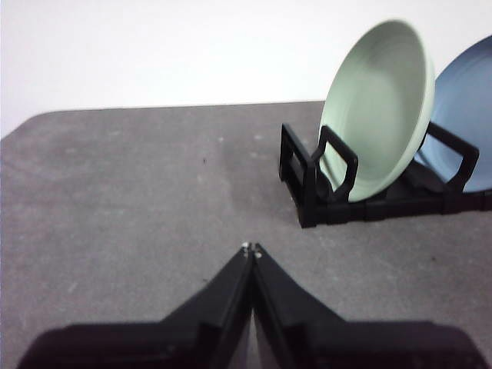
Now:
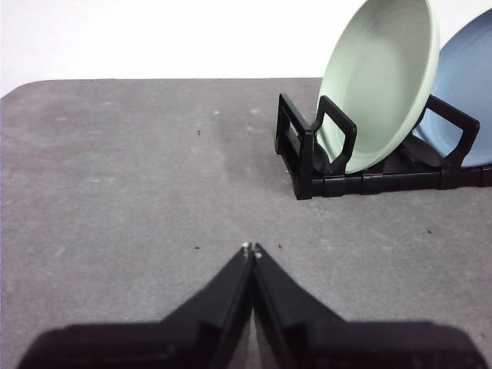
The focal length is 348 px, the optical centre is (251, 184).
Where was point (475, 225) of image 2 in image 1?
[479, 251]
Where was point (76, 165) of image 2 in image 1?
[86, 198]
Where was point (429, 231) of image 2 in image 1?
[433, 259]
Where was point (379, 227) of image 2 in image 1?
[384, 256]
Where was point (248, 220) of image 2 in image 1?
hidden
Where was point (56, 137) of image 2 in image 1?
[67, 170]
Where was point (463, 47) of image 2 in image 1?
[460, 73]
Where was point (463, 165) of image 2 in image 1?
[464, 191]
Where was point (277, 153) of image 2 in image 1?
[282, 180]
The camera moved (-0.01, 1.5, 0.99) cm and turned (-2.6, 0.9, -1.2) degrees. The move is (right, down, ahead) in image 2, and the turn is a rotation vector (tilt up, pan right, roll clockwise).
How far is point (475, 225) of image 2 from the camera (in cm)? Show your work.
Same point in image 1: (479, 251)
Lens distortion: small
With the camera's turn undone = (479, 251) rotated by (2.6, -0.9, 1.2) degrees = (468, 239)
Disparity in y = 239 - 225 = 14 px
Pixels from centre = 239 - 184 = 55 px
Depth = (focal length * move down - pixels from centre * move ahead) / disparity = (348 * 1.5 - 55 * 0.99) / 14 = (522 - 54.45) / 14 = 467.55 / 14 = 33.4 cm
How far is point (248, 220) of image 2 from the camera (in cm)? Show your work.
Same point in image 1: hidden, so can't triangulate
Depth: about 33.7 cm
